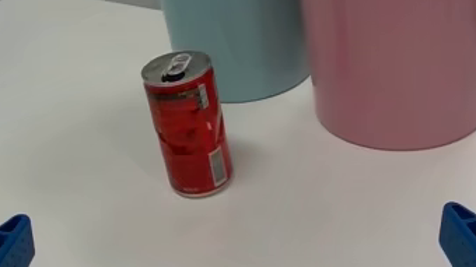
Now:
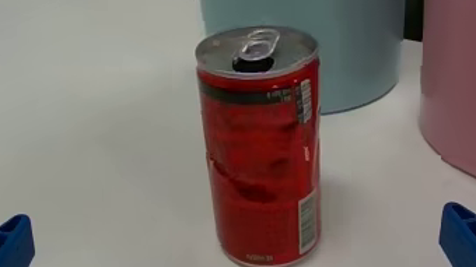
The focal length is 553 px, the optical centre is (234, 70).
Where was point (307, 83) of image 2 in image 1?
[203, 85]
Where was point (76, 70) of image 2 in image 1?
[85, 76]
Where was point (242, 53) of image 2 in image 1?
[168, 70]
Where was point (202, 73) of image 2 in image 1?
[145, 84]
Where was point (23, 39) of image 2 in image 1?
[46, 53]
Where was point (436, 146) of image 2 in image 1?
[319, 119]
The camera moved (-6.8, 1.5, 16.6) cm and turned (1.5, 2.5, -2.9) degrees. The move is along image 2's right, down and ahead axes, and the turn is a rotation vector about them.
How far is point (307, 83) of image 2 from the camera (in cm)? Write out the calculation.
Same point in image 1: (203, 85)
Lens distortion: small
Corrected for the turn = (203, 85) rotated by (-1.5, -2.5, 2.9) degrees = (178, 97)
Parallax in x = 178 − 307 = -129 px
Pixels from centre = 178 − 234 = -56 px
Depth = (focal length × move right − pixels from centre × move ahead) / parallax = (553 × (-6.8) − (-56) × 16.6) / (-129) = (-3760.4 − (-929.6)) / (-129) = -2830.8 / (-129) = 21.9 cm
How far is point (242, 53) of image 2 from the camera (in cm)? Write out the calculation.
Same point in image 1: (168, 70)
Lens distortion: small
Corrected for the turn = (168, 70) rotated by (-1.5, -2.5, 2.9) degrees = (143, 81)
Parallax in x = 143 − 242 = -99 px
Pixels from centre = 143 − 234 = -91 px
Depth = (focal length × move right − pixels from centre × move ahead) / parallax = (553 × (-6.8) − (-91) × 16.6) / (-99) = (-3760.4 − (-1510.6)) / (-99) = -2249.8 / (-99) = 22.7 cm
